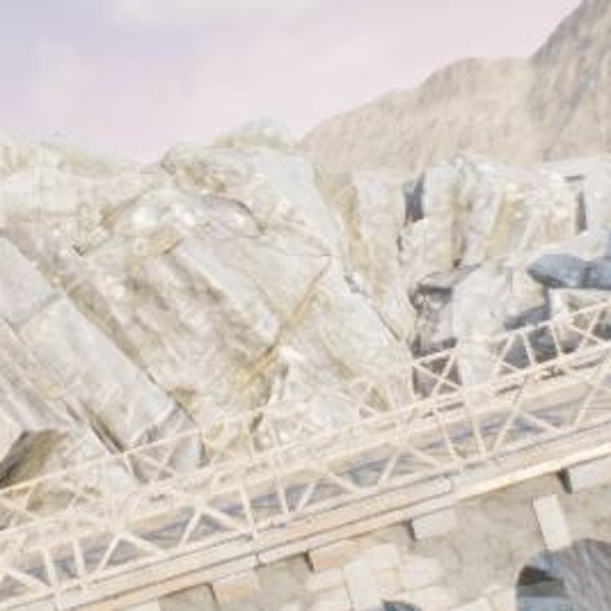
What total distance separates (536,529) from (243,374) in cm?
1656

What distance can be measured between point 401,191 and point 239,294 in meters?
13.9

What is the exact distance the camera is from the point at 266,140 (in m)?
36.5

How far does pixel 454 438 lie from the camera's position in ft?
44.6

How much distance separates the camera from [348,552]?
1113 centimetres

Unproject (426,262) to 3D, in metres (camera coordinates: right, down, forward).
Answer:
(5.20, -2.05, 32.59)

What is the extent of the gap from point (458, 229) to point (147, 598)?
25.2 m

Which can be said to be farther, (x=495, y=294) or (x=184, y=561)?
(x=495, y=294)

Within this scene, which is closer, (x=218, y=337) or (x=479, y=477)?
(x=479, y=477)

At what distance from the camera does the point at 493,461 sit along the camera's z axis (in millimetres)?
11542

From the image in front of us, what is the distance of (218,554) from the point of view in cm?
1091

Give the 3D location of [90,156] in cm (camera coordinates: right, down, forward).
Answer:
(-1010, -701, 3297)

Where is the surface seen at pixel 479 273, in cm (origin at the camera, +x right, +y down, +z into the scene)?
(689, -143, 3014)

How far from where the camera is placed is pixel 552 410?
1350 centimetres

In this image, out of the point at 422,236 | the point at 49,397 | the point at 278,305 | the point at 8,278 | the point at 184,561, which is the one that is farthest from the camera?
the point at 422,236

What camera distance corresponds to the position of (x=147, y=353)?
85.9ft

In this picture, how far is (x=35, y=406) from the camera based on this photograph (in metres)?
20.3

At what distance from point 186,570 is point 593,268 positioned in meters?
22.7

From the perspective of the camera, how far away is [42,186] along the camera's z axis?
88.2ft

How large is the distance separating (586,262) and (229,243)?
14.0 meters

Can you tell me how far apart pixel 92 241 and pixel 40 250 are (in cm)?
244

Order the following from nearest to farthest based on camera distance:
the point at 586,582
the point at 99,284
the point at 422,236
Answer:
the point at 586,582, the point at 99,284, the point at 422,236

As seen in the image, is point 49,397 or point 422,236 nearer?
point 49,397
